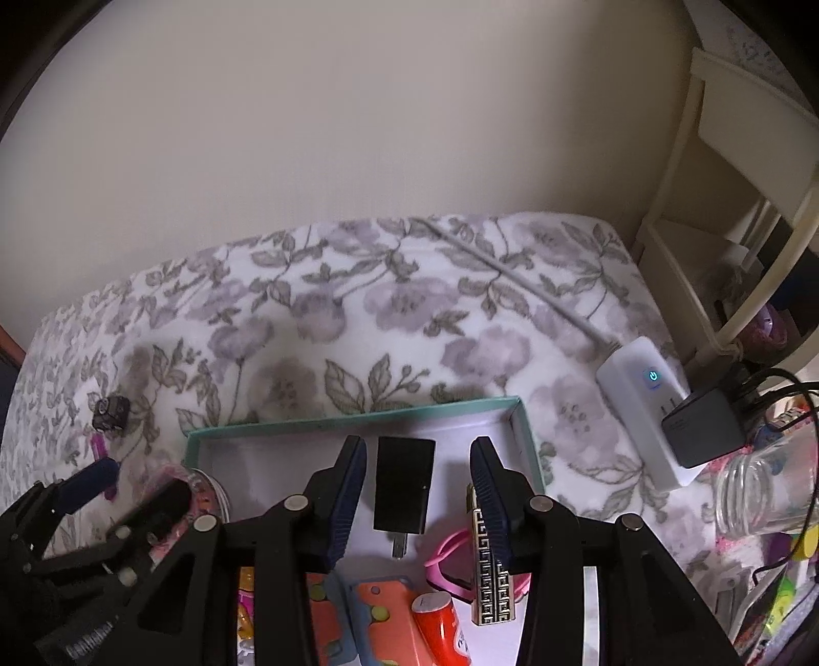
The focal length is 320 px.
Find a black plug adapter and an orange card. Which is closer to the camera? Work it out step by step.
Black plug adapter: pixel (403, 484), depth ≈ 15.3 cm
Orange card: pixel (384, 615), depth ≈ 13.0 cm
Comparison: 13.0 < 15.3
Closer: orange card
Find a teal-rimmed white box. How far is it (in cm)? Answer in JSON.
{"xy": [353, 419], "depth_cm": 18.6}
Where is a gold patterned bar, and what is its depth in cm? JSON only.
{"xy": [489, 574], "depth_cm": 12.9}
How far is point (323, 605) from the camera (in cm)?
13.2
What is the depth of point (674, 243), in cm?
28.8
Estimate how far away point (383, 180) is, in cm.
30.7
